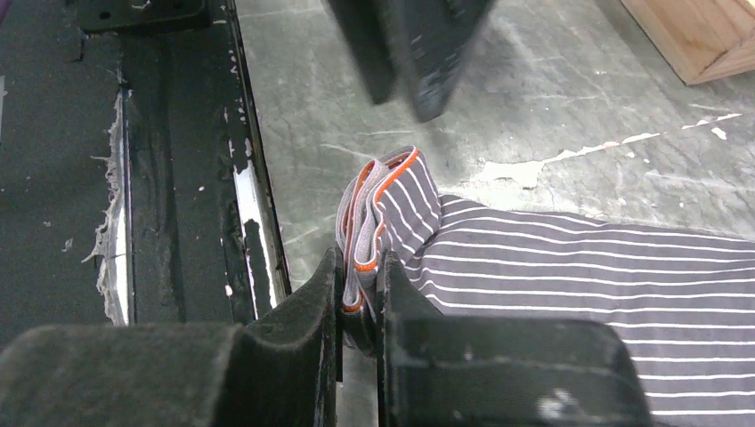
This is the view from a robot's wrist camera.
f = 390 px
What is the lateral distance, with direction, from the gripper tips to the cloth @ (x=653, y=280)?
Options: left 0.13 m | right 0.13 m
right 0.13 m
